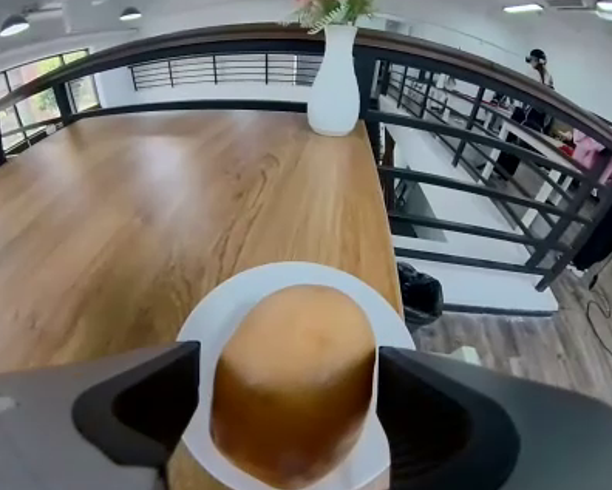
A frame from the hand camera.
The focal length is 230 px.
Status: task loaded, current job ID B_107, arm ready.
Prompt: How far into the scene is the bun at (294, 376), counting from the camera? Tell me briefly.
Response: From where the picture was taken, the bun at (294, 376) is about 7.3cm away.

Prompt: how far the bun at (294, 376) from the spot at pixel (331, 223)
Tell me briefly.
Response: A string stretched from the bun at (294, 376) to the spot at pixel (331, 223) would measure 18.7cm.

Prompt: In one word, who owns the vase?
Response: Unknown

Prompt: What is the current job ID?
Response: The current job ID is B_107.

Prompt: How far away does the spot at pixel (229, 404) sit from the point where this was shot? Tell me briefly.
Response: The spot at pixel (229, 404) lies at roughly 7.3cm from the camera.

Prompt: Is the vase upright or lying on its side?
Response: Upright

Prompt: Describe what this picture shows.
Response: A gripper is positioned over a bread bun on a white plate at a wooden table, with a vase of flowers at the far edge and black railings beyond it.

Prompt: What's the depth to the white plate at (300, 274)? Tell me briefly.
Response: The white plate at (300, 274) is at a depth of 18.8cm.

